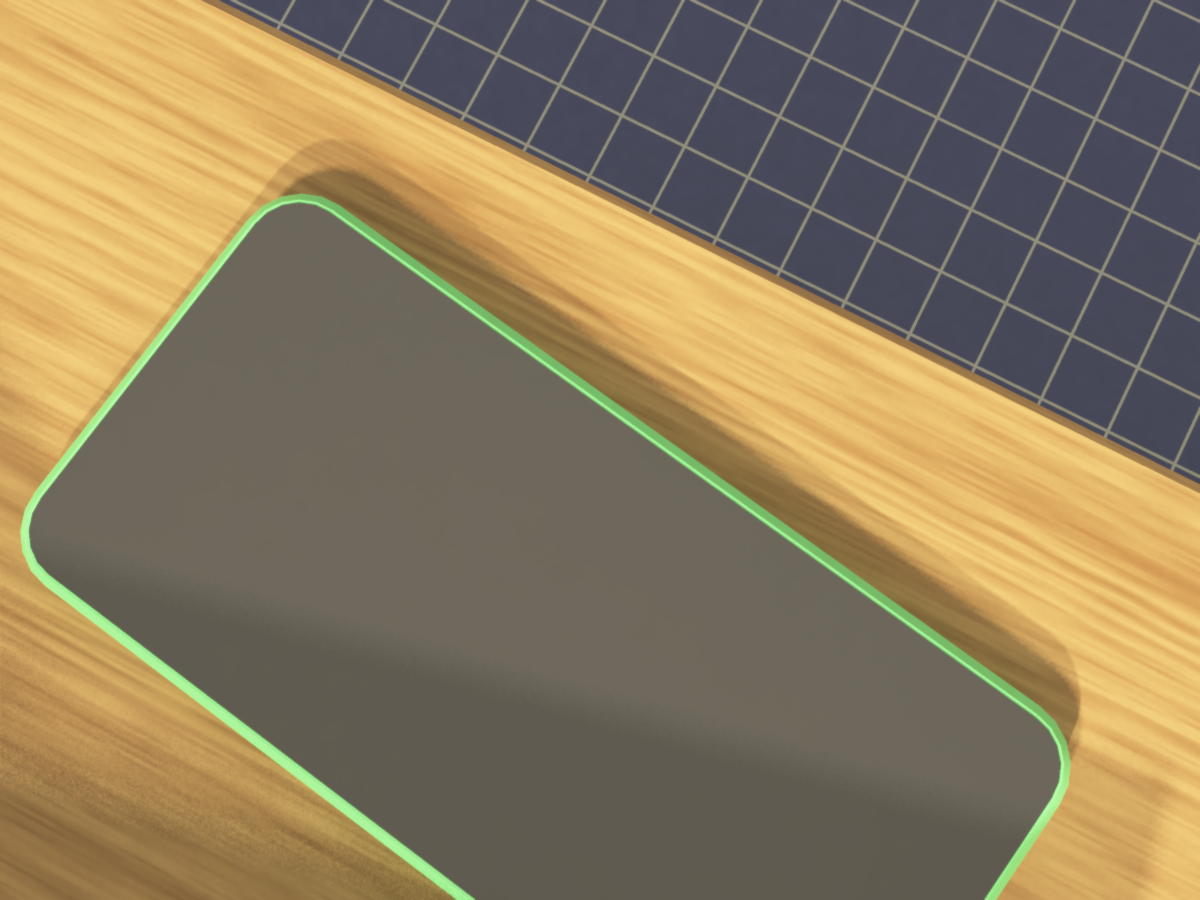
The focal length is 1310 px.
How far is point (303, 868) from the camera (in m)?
0.206
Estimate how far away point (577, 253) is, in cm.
21.8
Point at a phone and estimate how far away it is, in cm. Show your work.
Location: (516, 607)
Opposite edges: (400, 856), (687, 454)
Apparent size = √((687 - 400)² + (856 - 454)²) = 494 px
Physical size ≈ 7.5 cm
Depth = focal length × physical size / apparent size = 1310 × 7.5 / 494 = 19.9 cm
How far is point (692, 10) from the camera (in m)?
1.022
